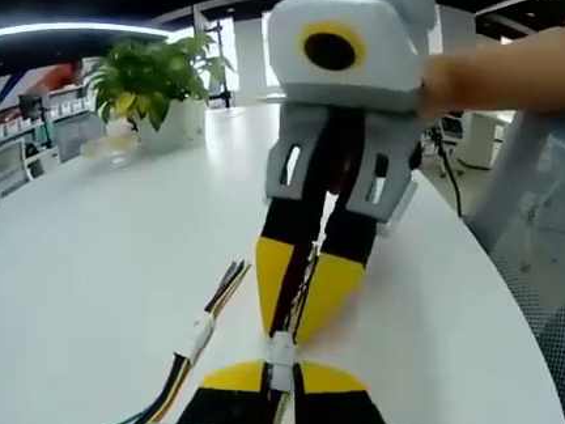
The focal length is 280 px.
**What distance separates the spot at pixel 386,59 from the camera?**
4.1in

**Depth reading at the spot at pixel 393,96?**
4.8in

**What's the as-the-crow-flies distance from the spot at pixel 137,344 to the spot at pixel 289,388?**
3.9in

